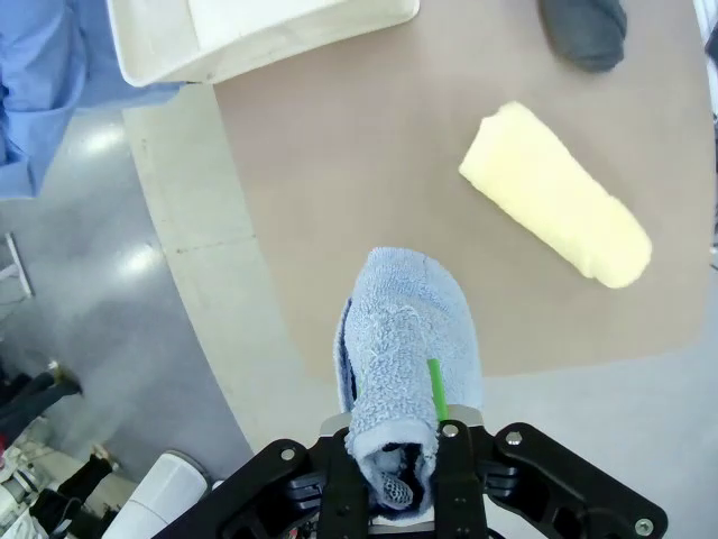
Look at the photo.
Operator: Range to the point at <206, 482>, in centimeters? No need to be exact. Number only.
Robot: 250
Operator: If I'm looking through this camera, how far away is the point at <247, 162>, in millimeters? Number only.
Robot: 483
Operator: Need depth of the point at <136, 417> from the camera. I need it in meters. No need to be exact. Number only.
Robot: 2.43
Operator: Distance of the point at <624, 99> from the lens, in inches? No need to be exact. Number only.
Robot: 14
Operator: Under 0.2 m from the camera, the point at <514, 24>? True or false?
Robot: false
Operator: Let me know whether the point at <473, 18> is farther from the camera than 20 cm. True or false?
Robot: true
